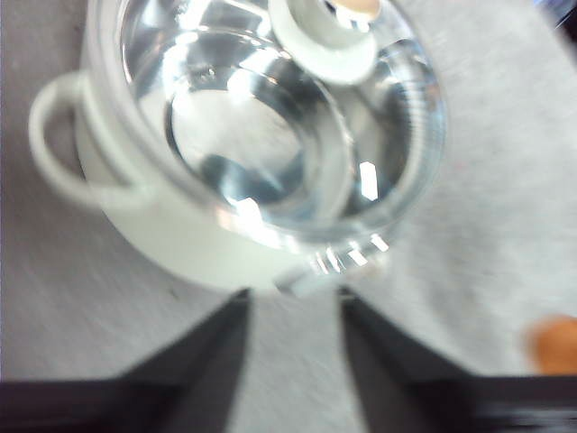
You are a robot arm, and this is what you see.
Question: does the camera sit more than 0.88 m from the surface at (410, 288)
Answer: No.

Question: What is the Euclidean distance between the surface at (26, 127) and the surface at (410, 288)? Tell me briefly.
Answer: About 0.366 m.

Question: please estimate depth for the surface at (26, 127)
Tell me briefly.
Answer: Its depth is about 0.313 m.

